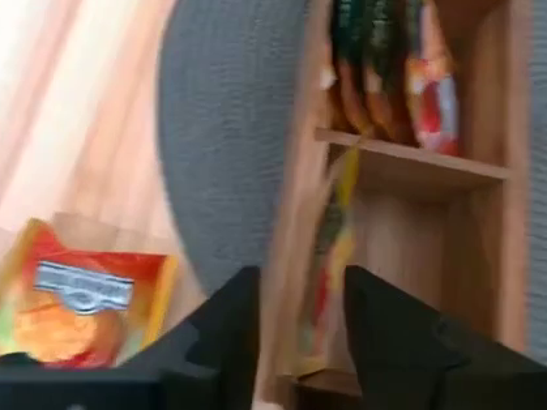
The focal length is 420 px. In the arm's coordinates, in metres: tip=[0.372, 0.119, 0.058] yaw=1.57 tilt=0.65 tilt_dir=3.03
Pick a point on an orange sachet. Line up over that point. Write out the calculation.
Orange sachet: pixel (327, 255)
Going straight down, the gripper lands at: (298, 292)
Error right in the image ≈ 0.008 m
Error up in the image ≈ 0.011 m
Image right, in the arm's axes = (cos(yaw), sin(yaw)) = (cos(1.57), sin(1.57)) = (0.001, 1.000)
Image up, in the arm's axes = (-sin(yaw), cos(yaw)) = (-1.000, 0.001)
Move = error right × image right + error up × image up = 0.008 × (0.001, 1.000) + 0.011 × (-1.000, 0.001) = (-0.011, 0.008) m
New position = tip + move = (0.372, 0.119) + (-0.011, 0.008) = (0.361, 0.127) m
Length of the move = √((-0.011)² + 0.008²) = 0.014 m
Lined up before moving (within 0.02 m)? 0.014 < 0.02, so yes
